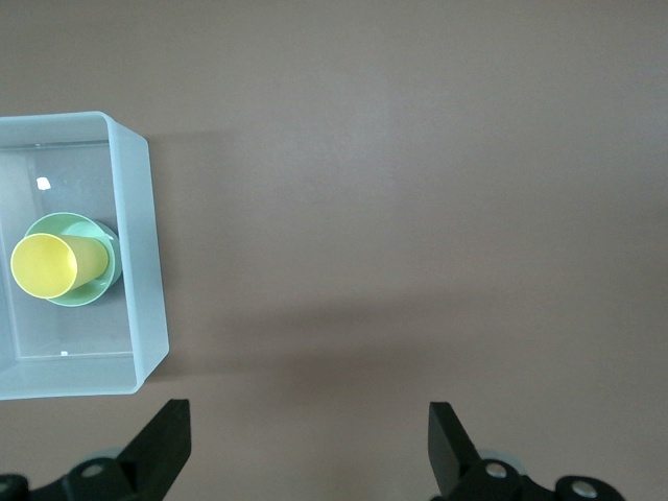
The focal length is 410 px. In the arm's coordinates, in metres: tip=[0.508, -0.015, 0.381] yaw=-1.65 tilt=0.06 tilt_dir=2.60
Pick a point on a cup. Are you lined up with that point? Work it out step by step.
Cup: pixel (52, 265)
Going straight down, the gripper lands at: (337, 259)
Gap right in the image ≈ -0.332 m
Gap up in the image ≈ 0.013 m
Image right, in the arm's axes = (cos(yaw), sin(yaw)) = (cos(-1.65), sin(-1.65)) = (-0.079, -0.997)
Image up, in the arm's axes = (-sin(yaw), cos(yaw)) = (0.997, -0.079)
Move = gap right × image right + gap up × image up = -0.332 × (-0.079, -0.997) + 0.013 × (0.997, -0.079) = (0.039, 0.330) m
New position = tip + move = (0.508, -0.015) + (0.039, 0.330) = (0.547, 0.315) m
Distance to move = √(0.039² + 0.330²) = 0.332 m
Lined up (within 0.02 m)? 0.332 ≥ 0.02, so no
